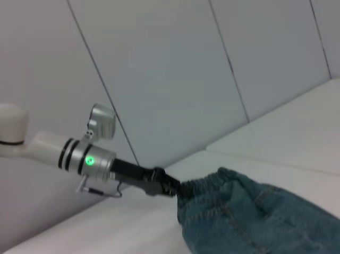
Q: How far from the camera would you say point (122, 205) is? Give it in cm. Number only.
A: 76.6
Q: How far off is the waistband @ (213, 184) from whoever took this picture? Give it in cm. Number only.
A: 57.4
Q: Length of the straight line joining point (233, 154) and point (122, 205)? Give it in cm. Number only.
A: 30.2
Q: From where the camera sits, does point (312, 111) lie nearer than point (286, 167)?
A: nope
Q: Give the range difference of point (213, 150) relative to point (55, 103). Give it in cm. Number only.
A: 13.2
